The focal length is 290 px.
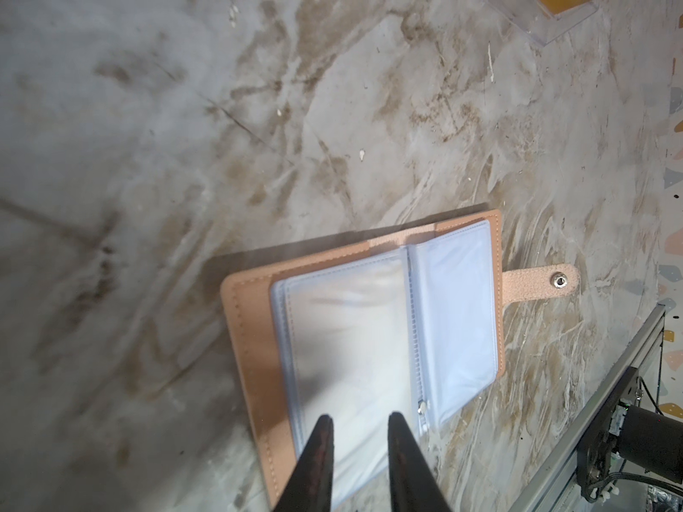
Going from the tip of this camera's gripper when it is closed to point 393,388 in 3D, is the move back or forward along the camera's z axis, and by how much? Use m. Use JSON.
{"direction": "forward", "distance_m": 0.033}

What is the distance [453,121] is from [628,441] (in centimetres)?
42.7

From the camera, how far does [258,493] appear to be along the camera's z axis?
0.11m

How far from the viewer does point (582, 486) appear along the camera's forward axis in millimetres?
295

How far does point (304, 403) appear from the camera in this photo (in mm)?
104

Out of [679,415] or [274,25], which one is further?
[679,415]

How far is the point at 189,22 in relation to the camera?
0.09 meters

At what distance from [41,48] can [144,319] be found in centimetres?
6.6

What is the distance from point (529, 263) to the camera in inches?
8.22

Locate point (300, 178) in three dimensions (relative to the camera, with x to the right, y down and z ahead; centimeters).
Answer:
(-1.5, -2.7, 10.9)

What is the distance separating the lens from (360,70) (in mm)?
121

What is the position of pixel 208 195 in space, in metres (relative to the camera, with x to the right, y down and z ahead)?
(-0.041, -0.017, 0.094)

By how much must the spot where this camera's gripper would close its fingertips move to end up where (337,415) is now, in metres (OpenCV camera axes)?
(-0.008, 0.005, 0.019)

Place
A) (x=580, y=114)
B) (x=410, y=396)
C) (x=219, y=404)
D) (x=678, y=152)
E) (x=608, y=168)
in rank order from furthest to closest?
(x=678, y=152)
(x=608, y=168)
(x=580, y=114)
(x=410, y=396)
(x=219, y=404)

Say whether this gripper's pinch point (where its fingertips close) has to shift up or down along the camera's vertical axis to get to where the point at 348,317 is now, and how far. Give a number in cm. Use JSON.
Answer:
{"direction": "up", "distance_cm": 3.1}

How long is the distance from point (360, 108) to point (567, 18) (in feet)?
0.72

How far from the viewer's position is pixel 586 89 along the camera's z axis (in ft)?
0.80

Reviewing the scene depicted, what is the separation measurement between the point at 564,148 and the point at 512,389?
18.7cm

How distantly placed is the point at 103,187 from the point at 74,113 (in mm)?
17

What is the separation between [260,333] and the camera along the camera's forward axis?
97 mm

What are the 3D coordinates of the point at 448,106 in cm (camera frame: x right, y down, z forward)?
(5.7, -7.3, 15.0)

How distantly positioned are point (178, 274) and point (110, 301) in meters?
0.02

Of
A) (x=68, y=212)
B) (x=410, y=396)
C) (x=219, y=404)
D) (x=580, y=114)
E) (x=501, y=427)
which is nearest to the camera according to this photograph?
(x=68, y=212)

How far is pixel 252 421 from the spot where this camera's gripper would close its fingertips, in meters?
0.04

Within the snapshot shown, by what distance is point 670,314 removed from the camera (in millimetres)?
501

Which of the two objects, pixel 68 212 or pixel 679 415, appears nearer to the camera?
pixel 68 212

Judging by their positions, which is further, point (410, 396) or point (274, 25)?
point (410, 396)
